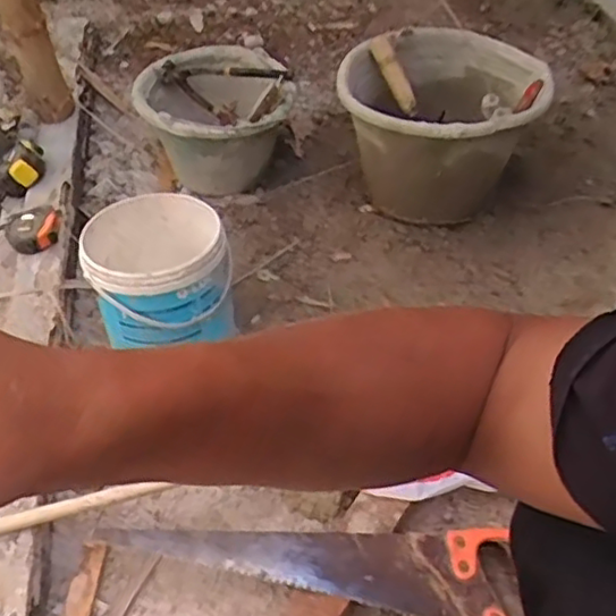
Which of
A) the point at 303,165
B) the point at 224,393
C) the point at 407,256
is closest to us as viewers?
the point at 224,393

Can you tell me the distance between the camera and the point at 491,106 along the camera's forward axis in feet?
3.019

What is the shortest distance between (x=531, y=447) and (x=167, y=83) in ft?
3.464

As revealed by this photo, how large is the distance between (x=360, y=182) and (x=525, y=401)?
886mm

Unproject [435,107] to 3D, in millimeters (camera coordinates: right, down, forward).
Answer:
(218, -344, 1220)

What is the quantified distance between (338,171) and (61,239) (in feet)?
1.520

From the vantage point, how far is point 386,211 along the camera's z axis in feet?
3.648

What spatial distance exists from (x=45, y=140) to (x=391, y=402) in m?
1.107

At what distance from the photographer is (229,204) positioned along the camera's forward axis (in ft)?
3.769

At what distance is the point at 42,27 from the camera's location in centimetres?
112.8

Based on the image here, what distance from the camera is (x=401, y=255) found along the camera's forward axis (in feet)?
3.415

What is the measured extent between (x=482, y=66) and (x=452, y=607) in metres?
0.788

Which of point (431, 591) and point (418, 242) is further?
point (418, 242)

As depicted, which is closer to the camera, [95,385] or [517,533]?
[95,385]

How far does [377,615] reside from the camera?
2.252ft

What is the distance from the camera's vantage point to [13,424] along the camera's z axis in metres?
0.173

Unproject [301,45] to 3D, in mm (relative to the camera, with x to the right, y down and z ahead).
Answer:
(-16, -616, 1672)

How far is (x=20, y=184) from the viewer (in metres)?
1.097

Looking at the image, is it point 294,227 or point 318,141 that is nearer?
point 294,227

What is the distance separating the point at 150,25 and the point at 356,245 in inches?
37.53

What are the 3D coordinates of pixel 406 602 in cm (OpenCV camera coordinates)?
(9.5, 28.4, 67.9)

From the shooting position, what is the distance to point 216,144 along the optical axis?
42.76 inches

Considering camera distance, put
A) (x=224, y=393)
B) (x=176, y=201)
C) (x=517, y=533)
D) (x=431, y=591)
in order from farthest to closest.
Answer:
(x=176, y=201) > (x=431, y=591) > (x=517, y=533) > (x=224, y=393)
